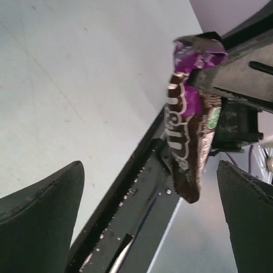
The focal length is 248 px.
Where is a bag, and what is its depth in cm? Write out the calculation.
Pixel: (188, 135)
Edge pixels: (182, 197), (201, 38)
Size in pixels = √((201 − 182)² + (197 − 38)²) = 160 px
True size ≈ 10.5 cm
Depth = focal length × true size / size in pixels = 248 × 10.5 / 160 = 16.3 cm
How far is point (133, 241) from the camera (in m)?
0.388
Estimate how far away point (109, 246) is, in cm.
35.5
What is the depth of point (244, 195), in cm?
10.4
